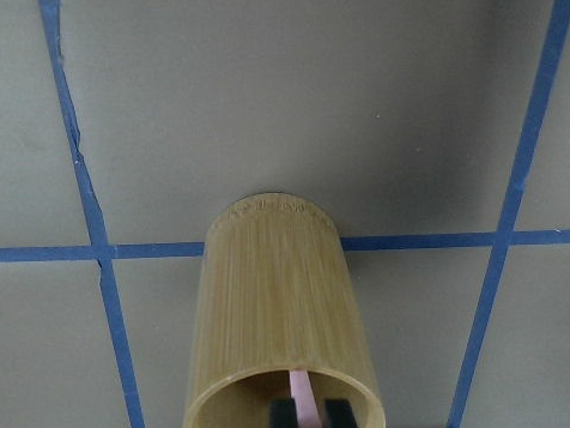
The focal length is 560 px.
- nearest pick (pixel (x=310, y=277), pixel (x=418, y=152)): pixel (x=310, y=277)
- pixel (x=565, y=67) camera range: 11.1 inches
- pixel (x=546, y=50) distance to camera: 10.9 inches
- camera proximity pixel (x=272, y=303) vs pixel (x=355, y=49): pixel (x=272, y=303)
